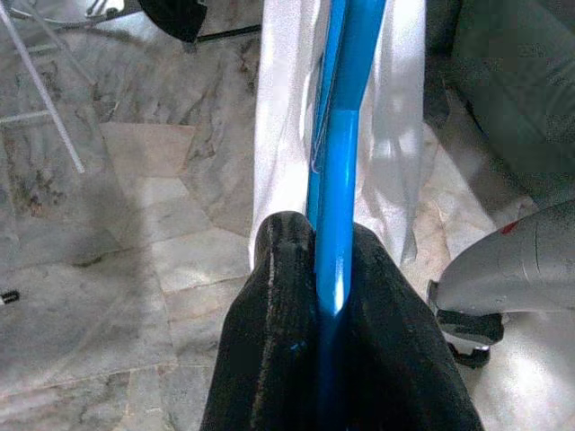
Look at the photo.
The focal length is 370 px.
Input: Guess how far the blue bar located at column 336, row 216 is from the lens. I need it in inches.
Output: That's 2.7 in.
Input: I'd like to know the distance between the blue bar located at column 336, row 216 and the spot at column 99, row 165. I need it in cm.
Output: roughly 116.3 cm
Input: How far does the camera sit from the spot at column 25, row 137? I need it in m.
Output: 1.138 m from the camera.
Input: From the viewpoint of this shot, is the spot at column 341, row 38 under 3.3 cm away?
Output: no
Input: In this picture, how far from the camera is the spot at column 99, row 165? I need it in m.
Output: It's about 1.071 m away.
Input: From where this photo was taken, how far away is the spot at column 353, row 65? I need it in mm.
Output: The camera is 68 mm from the spot at column 353, row 65.
